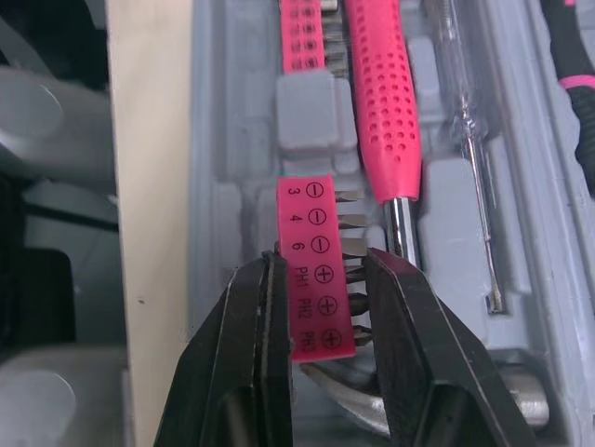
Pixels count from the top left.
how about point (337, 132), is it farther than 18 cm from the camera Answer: no
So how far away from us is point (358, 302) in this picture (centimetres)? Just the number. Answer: 9.7
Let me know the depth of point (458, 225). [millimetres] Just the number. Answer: 121
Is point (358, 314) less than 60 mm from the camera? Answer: no
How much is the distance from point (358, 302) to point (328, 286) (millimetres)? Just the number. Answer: 9
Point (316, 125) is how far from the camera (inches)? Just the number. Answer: 5.1
